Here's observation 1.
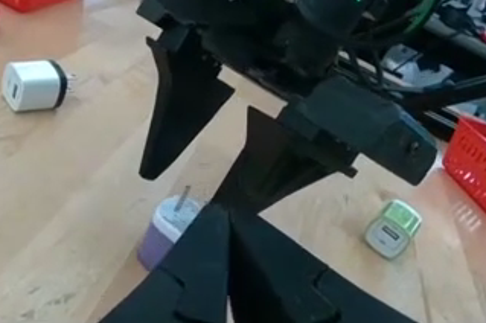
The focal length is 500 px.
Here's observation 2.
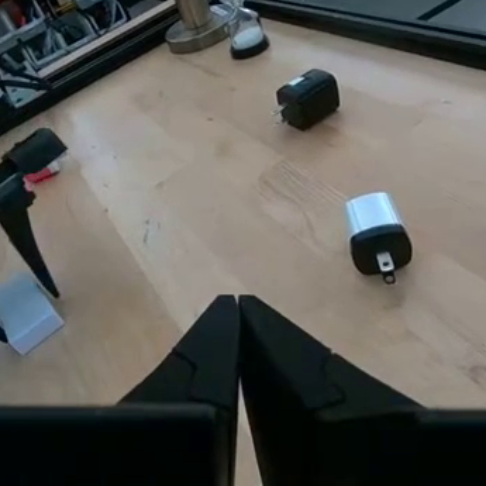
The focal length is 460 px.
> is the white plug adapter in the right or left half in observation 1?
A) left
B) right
A) left
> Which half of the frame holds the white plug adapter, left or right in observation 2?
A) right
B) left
A) right
